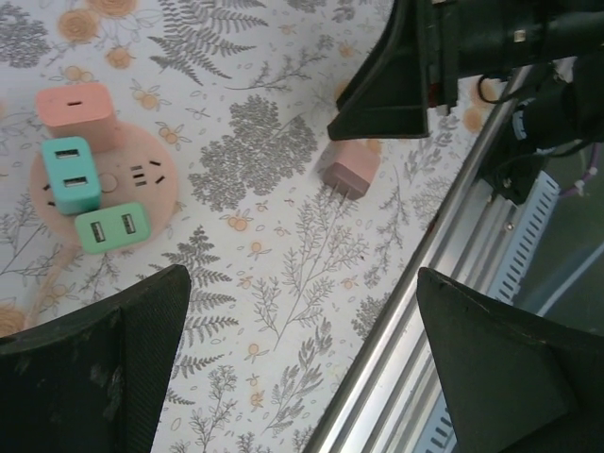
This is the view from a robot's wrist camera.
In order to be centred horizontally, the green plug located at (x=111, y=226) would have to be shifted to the right.
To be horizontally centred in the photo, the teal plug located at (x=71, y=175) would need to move right.
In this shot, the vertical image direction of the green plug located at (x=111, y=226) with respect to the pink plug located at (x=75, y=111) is down.
